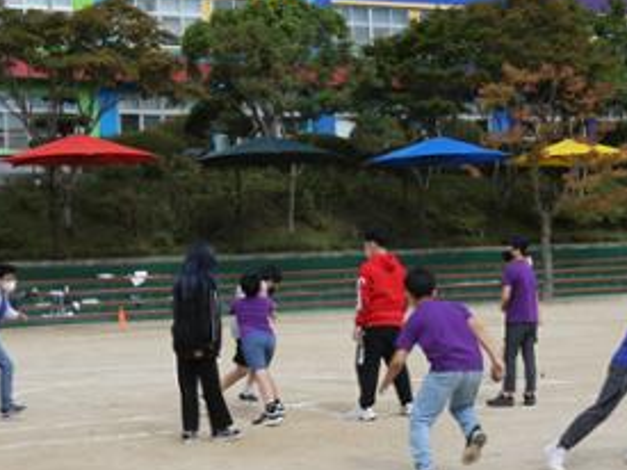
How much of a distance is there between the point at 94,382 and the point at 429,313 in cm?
732

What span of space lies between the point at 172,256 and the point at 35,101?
12.2 m

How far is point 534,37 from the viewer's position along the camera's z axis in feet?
101

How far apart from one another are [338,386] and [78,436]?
3.92 meters

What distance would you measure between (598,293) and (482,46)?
7.45 meters

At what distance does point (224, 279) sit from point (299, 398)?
1326cm

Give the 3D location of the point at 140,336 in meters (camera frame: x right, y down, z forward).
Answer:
(-3.05, 1.79, 20.76)

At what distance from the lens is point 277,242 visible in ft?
93.1

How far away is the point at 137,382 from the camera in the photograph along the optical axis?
566 inches

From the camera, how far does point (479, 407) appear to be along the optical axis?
11640 millimetres

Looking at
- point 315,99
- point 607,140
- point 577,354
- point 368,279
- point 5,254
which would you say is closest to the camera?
point 368,279

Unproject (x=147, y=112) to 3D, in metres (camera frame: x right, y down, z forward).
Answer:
(-5.78, -4.23, 41.24)

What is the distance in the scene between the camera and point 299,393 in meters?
13.2

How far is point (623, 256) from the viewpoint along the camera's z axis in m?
30.8

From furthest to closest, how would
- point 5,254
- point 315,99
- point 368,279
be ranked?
point 315,99
point 5,254
point 368,279

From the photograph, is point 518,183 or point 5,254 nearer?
point 5,254

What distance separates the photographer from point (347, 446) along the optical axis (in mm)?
9880

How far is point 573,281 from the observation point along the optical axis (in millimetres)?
29213

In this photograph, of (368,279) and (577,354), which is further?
(577,354)

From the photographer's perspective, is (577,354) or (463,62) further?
(463,62)

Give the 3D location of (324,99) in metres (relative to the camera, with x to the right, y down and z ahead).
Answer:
(0.30, -3.47, 30.24)

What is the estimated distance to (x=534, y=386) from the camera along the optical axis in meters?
11.8

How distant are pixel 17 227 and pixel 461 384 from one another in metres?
20.3
